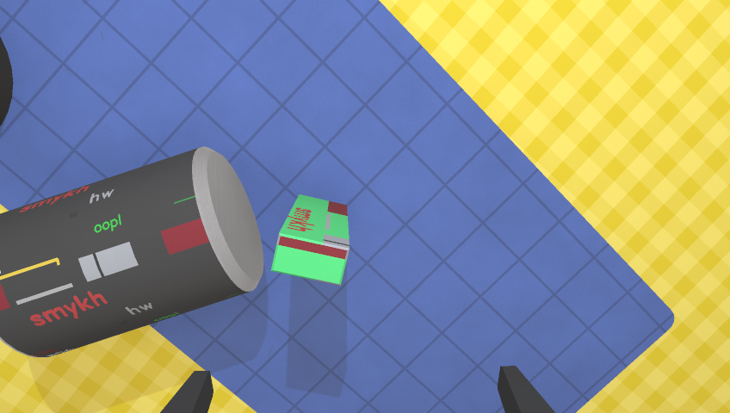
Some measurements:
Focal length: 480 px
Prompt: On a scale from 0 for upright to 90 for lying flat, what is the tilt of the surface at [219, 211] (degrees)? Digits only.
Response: 1

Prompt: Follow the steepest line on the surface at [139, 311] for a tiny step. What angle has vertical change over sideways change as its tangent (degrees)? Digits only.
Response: 38

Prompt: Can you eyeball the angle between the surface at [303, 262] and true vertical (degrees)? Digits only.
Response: 90

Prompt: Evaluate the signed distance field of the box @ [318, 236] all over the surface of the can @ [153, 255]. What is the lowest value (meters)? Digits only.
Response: 0.019

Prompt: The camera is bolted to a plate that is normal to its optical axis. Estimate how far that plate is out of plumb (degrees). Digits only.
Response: 79

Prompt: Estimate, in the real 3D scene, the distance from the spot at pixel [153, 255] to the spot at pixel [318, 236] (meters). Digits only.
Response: 0.070

